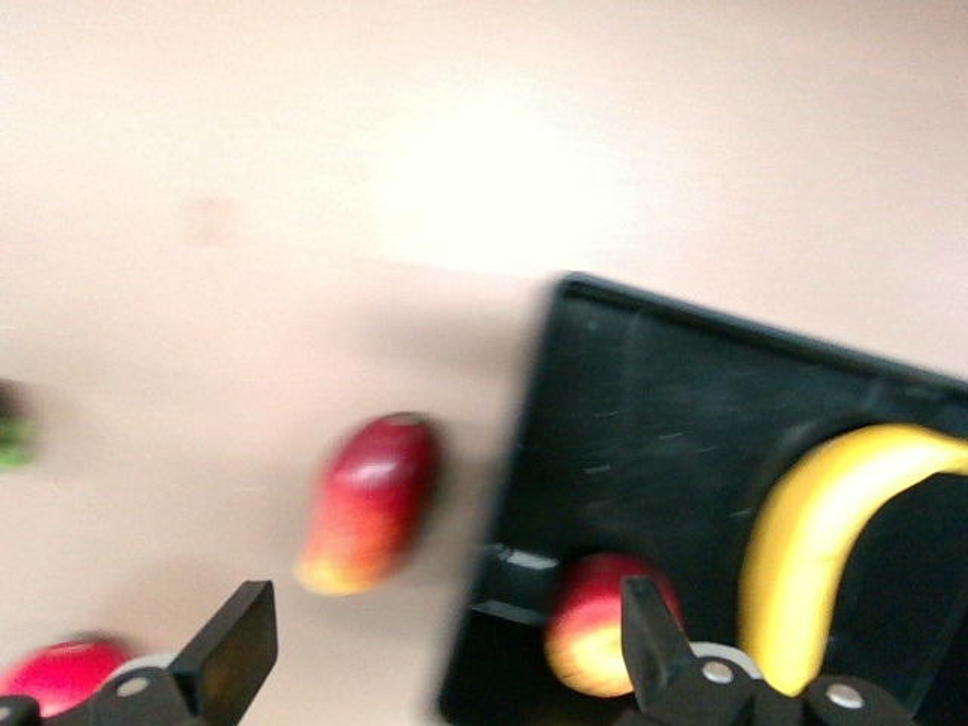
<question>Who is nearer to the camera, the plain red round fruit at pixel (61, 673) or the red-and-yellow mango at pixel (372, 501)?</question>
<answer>The red-and-yellow mango.</answer>
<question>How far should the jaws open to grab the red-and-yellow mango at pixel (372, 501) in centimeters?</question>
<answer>6.4 centimetres.</answer>
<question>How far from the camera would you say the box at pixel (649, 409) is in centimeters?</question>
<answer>35.8 centimetres.</answer>
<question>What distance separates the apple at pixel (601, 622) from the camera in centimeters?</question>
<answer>32.2 centimetres.</answer>
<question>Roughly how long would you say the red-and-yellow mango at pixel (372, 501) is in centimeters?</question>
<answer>12.0 centimetres.</answer>
